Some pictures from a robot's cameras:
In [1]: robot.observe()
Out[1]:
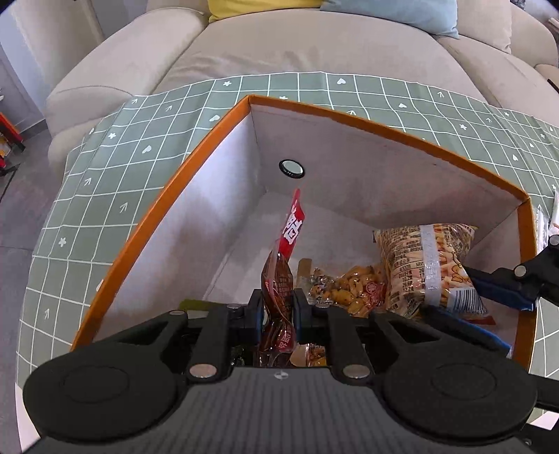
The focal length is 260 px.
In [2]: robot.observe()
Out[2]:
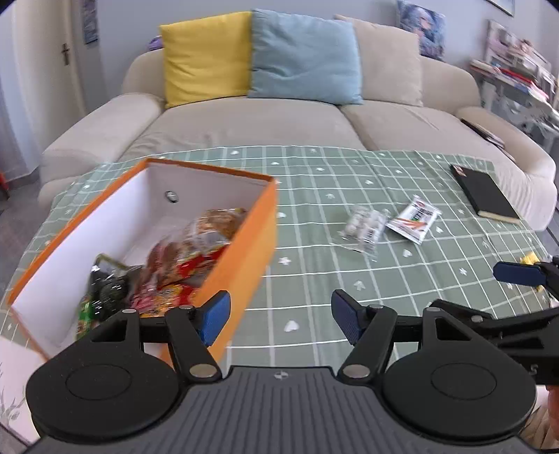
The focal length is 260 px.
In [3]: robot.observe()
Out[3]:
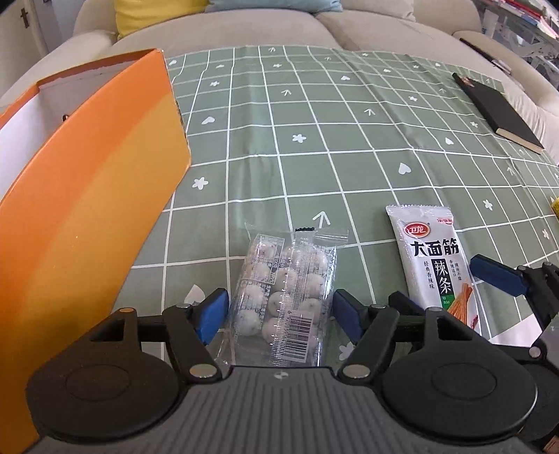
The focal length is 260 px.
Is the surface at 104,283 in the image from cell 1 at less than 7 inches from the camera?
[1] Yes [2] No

1

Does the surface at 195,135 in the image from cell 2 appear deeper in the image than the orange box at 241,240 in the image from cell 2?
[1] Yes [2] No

1

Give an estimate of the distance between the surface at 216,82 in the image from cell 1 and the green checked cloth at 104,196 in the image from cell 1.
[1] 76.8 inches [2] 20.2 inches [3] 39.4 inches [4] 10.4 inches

4

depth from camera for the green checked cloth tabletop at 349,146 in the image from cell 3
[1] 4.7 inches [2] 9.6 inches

2

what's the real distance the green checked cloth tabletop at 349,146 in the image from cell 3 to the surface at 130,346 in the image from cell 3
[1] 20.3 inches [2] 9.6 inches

2

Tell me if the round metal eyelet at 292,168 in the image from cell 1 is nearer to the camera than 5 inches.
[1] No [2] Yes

1

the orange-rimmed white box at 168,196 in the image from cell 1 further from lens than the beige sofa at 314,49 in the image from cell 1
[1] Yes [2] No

2

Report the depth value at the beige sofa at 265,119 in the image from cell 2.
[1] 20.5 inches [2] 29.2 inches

2

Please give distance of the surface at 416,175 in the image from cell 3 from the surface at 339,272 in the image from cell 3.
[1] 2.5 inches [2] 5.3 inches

2

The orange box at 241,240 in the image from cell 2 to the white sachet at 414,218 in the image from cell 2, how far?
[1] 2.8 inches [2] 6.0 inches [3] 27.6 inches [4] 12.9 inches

4

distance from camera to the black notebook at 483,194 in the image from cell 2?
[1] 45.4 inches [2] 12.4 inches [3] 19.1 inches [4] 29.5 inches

3

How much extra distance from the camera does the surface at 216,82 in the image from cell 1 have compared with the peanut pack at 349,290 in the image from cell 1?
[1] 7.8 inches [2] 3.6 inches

1

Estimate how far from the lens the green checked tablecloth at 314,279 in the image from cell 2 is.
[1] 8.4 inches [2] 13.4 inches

2

